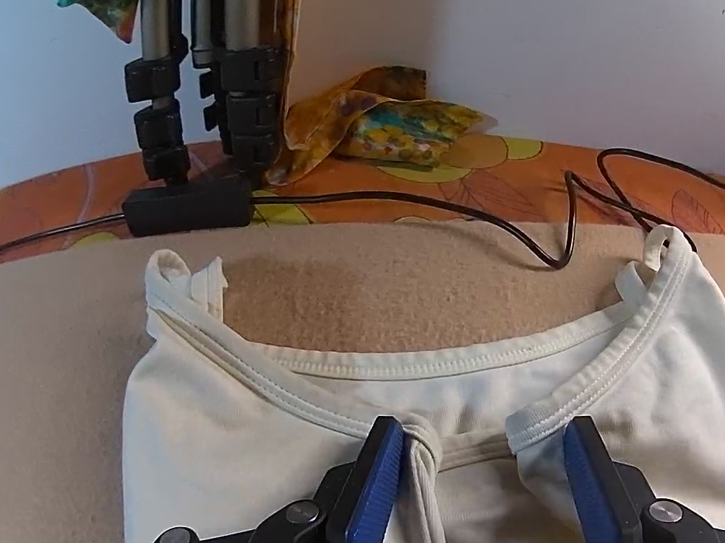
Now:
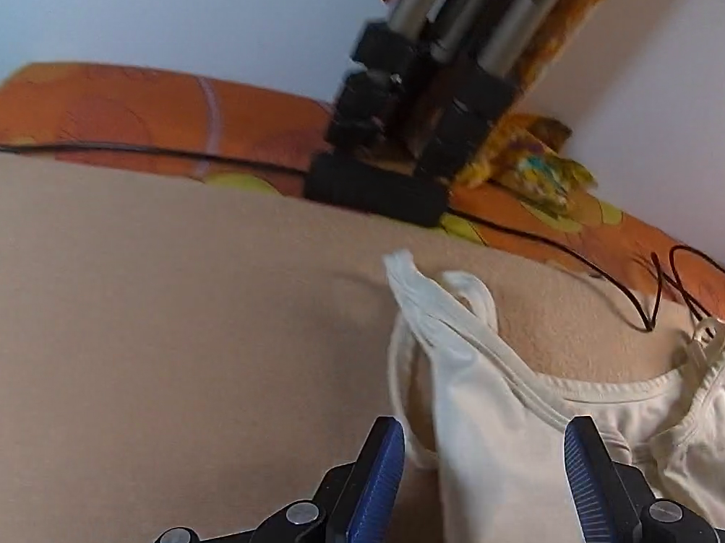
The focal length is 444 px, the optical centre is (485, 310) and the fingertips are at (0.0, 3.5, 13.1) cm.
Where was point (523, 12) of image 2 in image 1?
out of view
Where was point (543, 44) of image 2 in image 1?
out of view
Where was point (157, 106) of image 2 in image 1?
[52, 200]
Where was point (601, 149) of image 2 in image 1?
[470, 77]
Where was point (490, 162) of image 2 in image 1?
[326, 138]
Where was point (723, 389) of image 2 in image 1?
[676, 323]
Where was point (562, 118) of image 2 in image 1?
[406, 62]
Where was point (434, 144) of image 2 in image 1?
[235, 142]
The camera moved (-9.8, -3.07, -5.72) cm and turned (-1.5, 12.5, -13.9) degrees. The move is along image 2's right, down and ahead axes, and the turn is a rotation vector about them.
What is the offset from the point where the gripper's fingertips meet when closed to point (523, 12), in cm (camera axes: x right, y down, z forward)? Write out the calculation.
Same point in image 1: out of view, so can't triangulate
Depth ≈ 14.7 cm
Right of the camera ≈ 1.5 cm
Down from the camera ≈ -11.9 cm
From the fingertips = (right, down, depth) - fingertips = (1.5, -11.9, 14.7) - (0.0, 3.5, 13.1) = (1.5, -15.4, 1.6) cm
Between the fingers? no
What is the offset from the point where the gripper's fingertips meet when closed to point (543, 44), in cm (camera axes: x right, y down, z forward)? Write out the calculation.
Same point in image 1: out of view, so can't triangulate
Depth ≈ 16.8 cm
Right of the camera ≈ 2.5 cm
Down from the camera ≈ -11.7 cm
From the fingertips = (right, down, depth) - fingertips = (2.5, -11.7, 16.8) - (0.0, 3.5, 13.1) = (2.5, -15.2, 3.7) cm
Between the fingers? no
